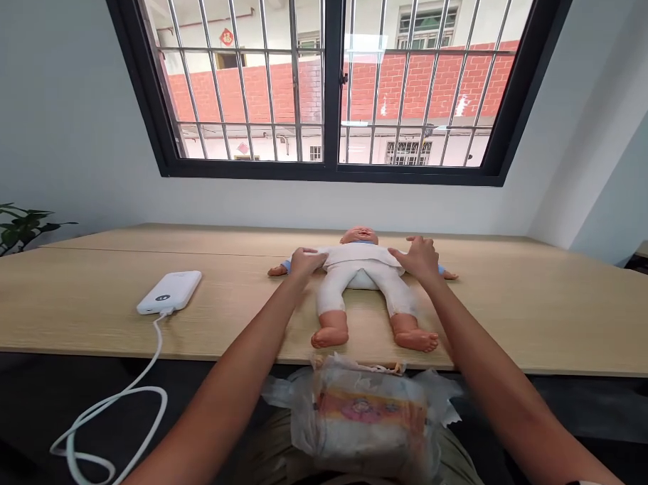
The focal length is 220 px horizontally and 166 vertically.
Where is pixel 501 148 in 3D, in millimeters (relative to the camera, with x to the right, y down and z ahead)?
(705, -493, 820)

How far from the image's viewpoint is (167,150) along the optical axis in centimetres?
95.6

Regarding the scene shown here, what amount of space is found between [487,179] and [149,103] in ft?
4.45

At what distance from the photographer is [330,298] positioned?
392mm

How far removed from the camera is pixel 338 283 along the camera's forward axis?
42.8 centimetres

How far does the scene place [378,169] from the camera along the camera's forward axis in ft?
3.11

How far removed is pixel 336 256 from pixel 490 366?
0.38 metres

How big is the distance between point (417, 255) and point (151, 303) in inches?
19.39

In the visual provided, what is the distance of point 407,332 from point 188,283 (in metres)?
0.45

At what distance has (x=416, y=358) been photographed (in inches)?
12.11

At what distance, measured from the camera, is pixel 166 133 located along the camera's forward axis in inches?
36.54

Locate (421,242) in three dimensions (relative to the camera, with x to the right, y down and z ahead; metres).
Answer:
(0.195, -0.001, 0.429)

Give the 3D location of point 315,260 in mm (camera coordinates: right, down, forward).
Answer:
(-15, 46, 442)

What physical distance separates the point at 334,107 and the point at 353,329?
3.160 feet

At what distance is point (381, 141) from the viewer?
421.3 centimetres

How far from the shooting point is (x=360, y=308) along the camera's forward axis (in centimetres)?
43.6

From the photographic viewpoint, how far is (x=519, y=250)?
2.637 feet
